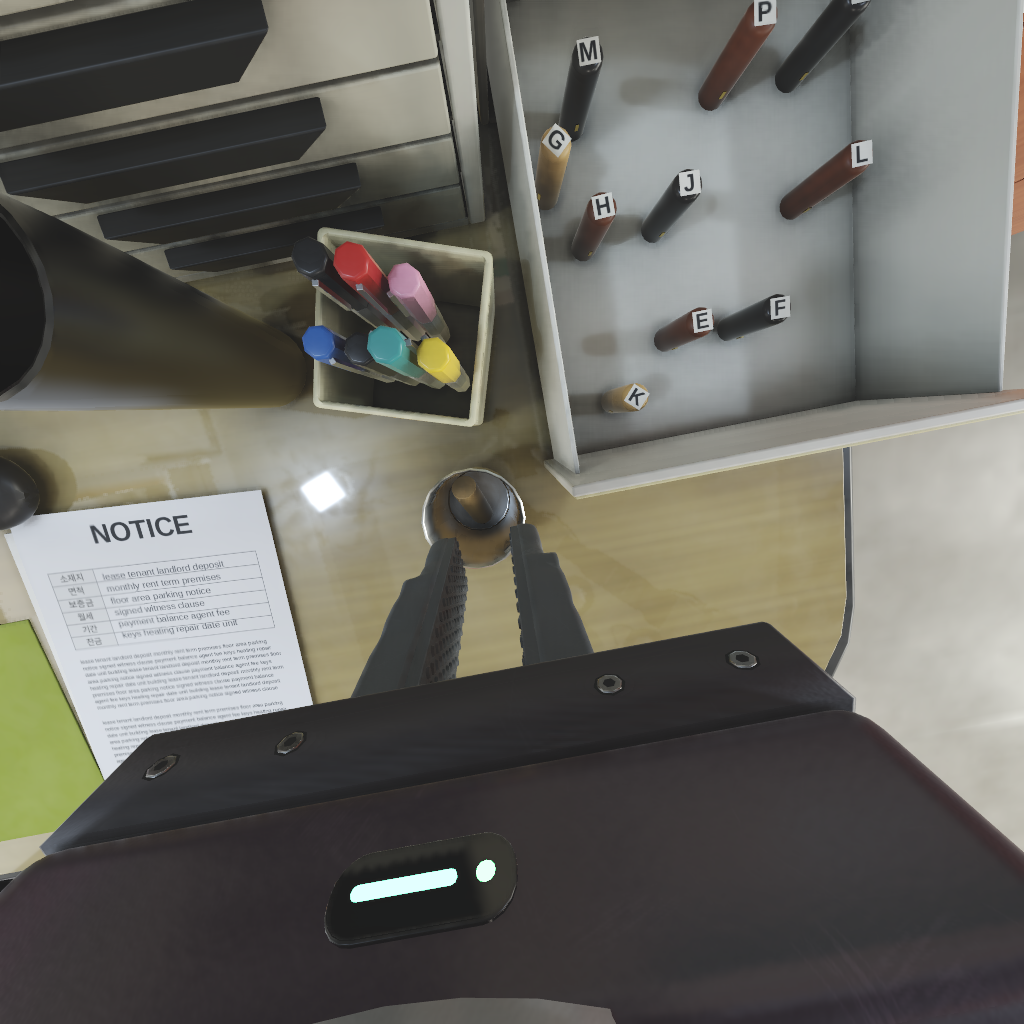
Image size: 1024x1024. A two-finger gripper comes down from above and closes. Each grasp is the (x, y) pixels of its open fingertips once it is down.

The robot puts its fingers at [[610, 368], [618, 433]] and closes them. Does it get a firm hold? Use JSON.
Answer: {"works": true}

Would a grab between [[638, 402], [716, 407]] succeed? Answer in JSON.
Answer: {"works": false, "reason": "finger_hits_object"}

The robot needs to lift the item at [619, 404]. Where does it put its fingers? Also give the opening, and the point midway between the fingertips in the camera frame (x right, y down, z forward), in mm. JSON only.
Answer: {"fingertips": [[608, 379], [634, 418]], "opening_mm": 33, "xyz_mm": [78, -80, 298]}

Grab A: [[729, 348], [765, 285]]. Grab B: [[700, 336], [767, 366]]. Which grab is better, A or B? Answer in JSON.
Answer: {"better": "A", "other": "slips"}

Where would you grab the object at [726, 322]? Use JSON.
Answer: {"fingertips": [[742, 290], [756, 347]]}

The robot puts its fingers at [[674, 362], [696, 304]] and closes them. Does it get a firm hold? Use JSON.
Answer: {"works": true}

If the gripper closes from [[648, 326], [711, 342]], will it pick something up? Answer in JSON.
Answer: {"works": true}

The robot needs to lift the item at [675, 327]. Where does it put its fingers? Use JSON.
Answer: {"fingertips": [[670, 303], [690, 359]]}

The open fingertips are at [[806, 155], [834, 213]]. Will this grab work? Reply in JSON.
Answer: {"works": true}

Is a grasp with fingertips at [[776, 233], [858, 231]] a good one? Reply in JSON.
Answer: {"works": false, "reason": "misses"}

